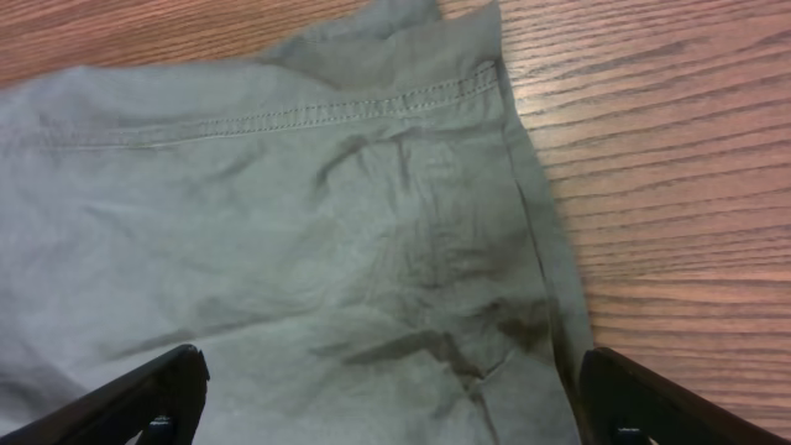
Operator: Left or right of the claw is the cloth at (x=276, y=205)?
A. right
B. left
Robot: B. left
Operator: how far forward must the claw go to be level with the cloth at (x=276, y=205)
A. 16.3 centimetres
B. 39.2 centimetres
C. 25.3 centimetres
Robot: A. 16.3 centimetres
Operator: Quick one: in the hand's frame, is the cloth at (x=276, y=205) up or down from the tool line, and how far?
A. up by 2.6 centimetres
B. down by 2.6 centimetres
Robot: B. down by 2.6 centimetres
